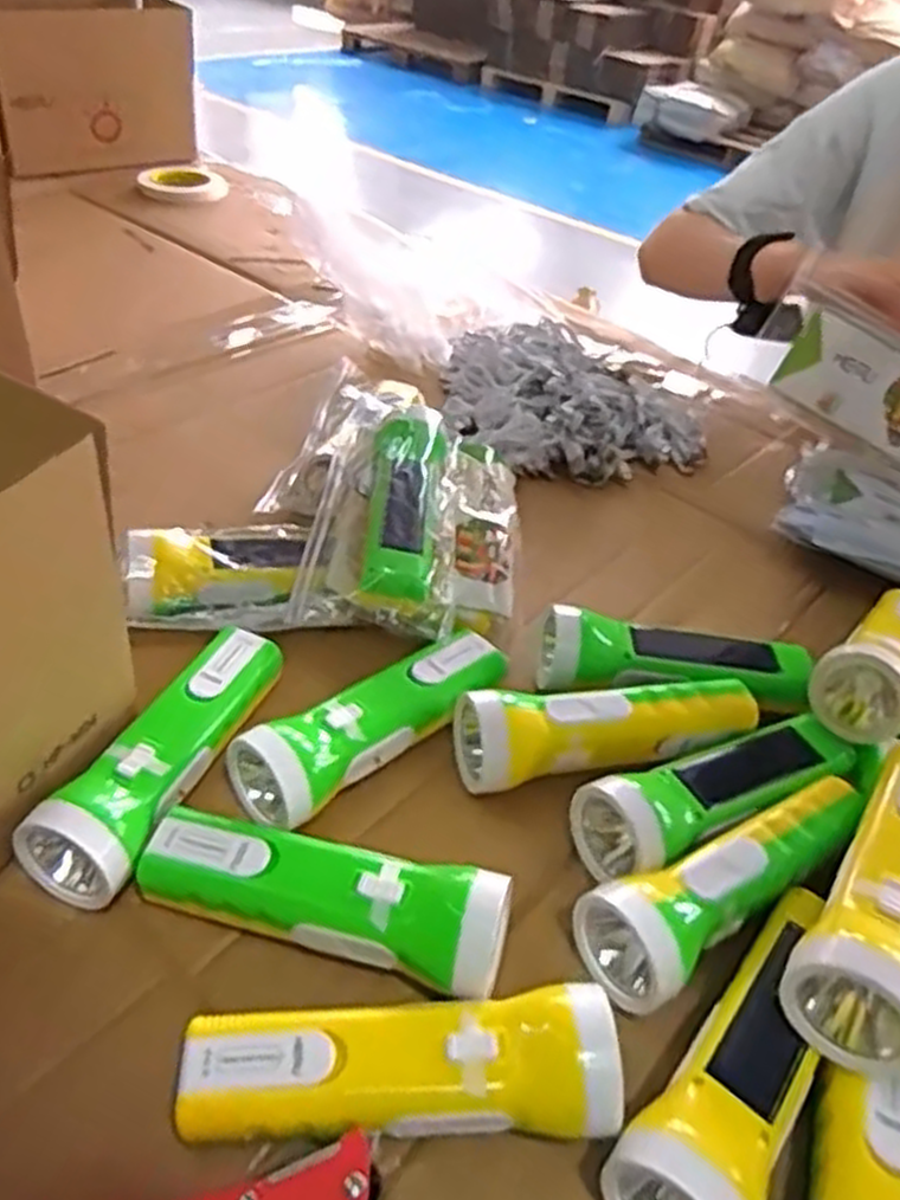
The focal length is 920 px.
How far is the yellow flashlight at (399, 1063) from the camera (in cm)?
36.3
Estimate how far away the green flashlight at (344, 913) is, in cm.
41.9
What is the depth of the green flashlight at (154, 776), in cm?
47.7
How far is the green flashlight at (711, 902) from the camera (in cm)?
44.0
